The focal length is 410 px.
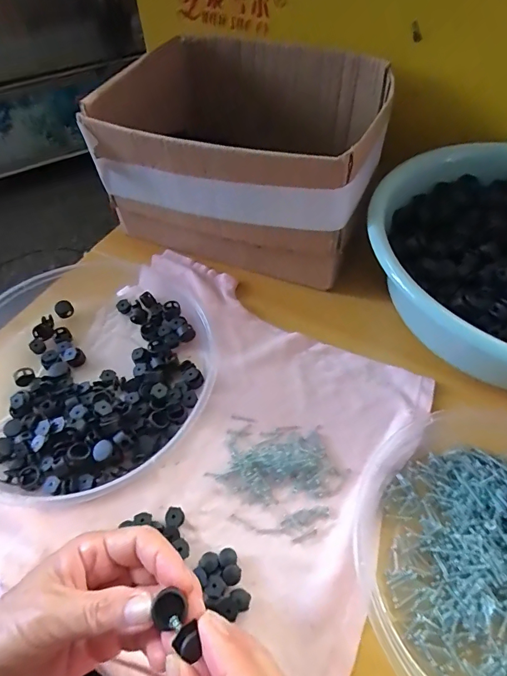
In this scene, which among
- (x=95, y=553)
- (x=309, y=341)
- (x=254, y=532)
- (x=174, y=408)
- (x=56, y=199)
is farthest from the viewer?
(x=56, y=199)

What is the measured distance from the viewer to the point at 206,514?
1.022ft

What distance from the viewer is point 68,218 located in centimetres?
155.2

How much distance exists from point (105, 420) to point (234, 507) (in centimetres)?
12.4

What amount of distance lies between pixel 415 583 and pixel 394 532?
3.3cm

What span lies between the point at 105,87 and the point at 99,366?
27.8cm

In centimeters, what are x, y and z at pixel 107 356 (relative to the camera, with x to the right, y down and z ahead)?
(-14.3, 1.8, 39.8)

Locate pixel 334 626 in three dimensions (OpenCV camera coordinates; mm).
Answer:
(53, 190, 267)

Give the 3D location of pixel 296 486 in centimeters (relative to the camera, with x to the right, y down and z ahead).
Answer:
(3.3, 11.7, 31.9)

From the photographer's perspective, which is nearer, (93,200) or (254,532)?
(254,532)

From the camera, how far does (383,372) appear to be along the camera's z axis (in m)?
0.377

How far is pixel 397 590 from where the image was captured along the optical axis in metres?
0.277

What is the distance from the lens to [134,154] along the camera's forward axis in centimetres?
38.6

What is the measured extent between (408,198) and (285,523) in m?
0.343

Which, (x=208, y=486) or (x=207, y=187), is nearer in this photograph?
(x=208, y=486)

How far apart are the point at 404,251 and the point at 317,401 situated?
153 millimetres

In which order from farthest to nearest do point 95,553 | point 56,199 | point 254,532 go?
point 56,199, point 254,532, point 95,553

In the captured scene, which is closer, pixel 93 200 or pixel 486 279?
pixel 486 279

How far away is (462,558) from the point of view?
0.907ft

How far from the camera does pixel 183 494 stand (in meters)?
0.319

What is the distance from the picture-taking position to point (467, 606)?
26.1cm

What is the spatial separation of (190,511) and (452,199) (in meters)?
0.383

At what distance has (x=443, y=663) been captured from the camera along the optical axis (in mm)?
254
